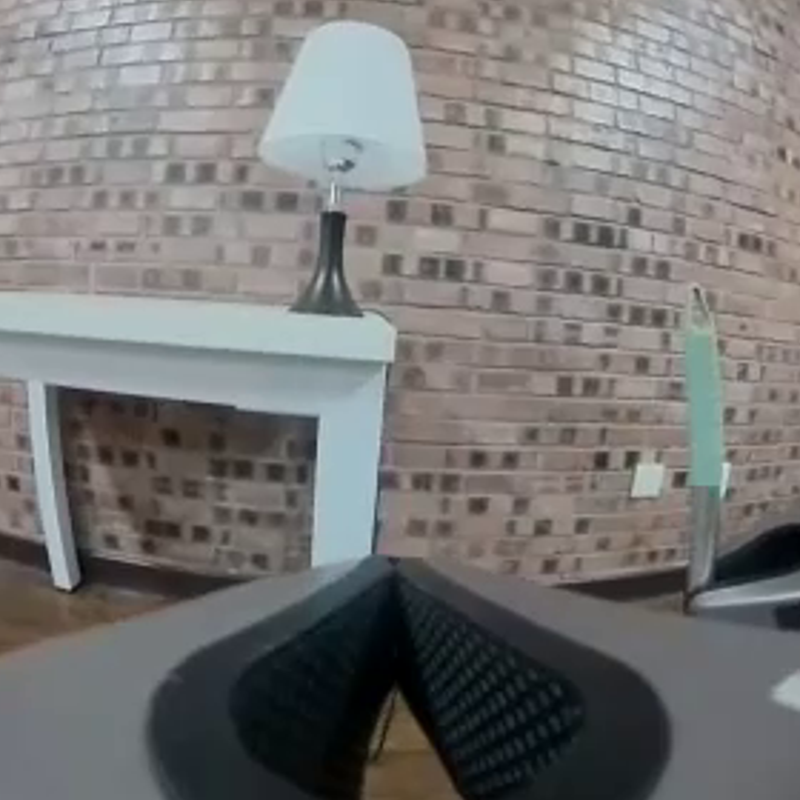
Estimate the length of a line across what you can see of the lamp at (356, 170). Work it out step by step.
Actual size ≈ 18.1 cm
Edge pixels: (284, 170), (424, 170)
Apparent size = 424 − 284 = 140 px
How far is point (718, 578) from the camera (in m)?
0.228
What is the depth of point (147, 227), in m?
0.884
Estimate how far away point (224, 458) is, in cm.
94.1
